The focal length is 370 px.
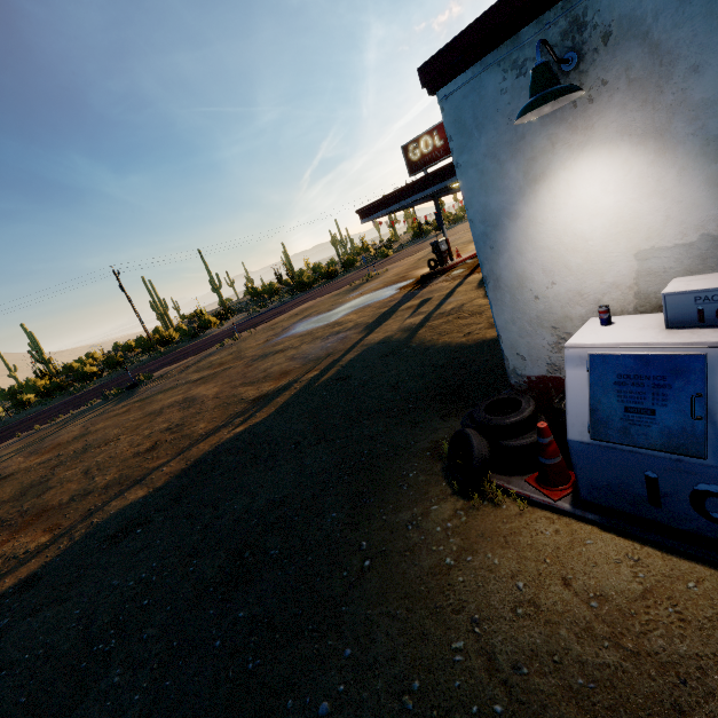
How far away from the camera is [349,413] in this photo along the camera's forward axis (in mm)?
7693

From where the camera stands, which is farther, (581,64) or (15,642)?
(15,642)

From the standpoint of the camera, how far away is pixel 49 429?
58.4 ft

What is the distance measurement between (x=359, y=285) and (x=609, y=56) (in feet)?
83.3

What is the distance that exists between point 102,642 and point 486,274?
6.20 metres

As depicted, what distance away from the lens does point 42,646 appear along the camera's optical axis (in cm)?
454

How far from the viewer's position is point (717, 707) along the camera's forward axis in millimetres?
2070

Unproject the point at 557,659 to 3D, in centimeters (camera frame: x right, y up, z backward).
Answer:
(138, -209, -255)

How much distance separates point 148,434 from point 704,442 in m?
12.9

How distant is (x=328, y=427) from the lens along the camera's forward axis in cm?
746

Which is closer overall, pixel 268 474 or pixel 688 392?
pixel 688 392

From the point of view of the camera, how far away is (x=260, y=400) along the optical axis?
35.3 feet

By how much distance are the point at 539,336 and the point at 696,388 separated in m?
1.61

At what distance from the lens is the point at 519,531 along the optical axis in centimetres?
352

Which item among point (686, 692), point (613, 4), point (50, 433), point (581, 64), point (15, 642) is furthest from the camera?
point (50, 433)

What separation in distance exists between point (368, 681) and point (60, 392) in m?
35.7

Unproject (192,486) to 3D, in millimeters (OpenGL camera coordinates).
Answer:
(-3311, -2531, -7286)

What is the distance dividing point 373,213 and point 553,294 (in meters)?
17.9

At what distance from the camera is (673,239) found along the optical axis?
2.84 m

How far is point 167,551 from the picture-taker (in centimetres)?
548

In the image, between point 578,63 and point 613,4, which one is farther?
point 578,63

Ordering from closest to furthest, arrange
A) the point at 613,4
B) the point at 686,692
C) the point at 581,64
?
the point at 686,692, the point at 613,4, the point at 581,64

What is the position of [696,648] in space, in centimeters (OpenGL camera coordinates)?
(213, -183, -231)
